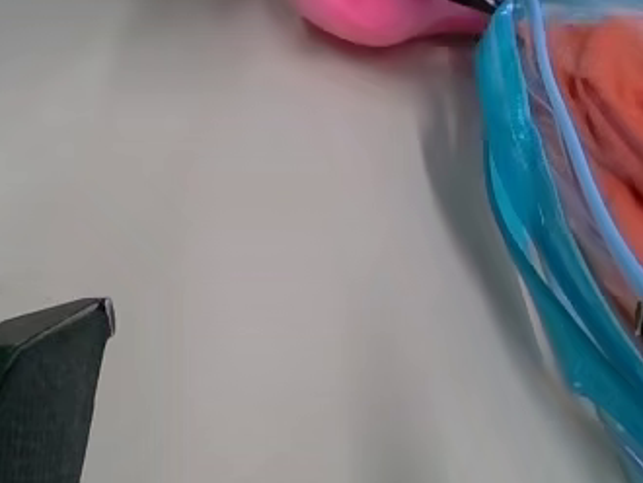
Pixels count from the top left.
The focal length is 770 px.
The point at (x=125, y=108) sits 26cm from the camera.
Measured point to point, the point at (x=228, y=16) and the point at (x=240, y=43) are 2cm apart.
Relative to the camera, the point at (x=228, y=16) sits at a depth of 30cm.
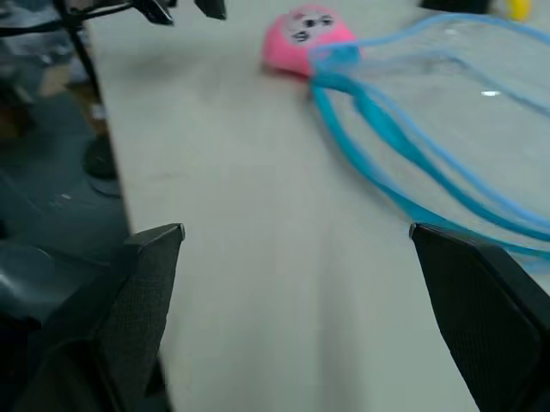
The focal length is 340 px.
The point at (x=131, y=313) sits 7cm from the camera.
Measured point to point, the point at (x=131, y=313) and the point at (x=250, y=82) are 31cm apart.
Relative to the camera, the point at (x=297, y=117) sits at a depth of 30cm.
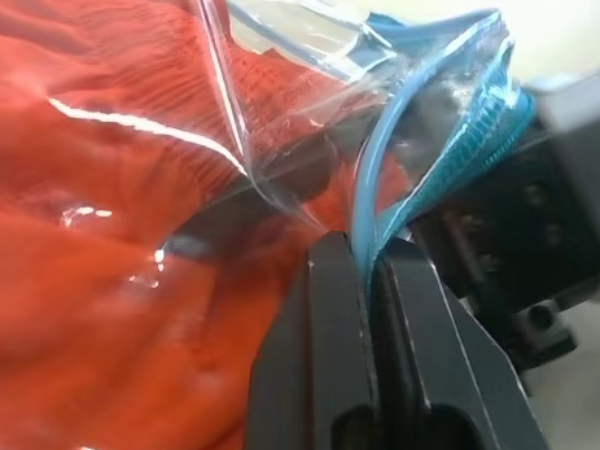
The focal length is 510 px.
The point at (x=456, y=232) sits 12cm from the camera.
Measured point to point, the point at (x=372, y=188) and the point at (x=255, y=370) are 4cm apart.
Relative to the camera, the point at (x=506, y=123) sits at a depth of 9cm.
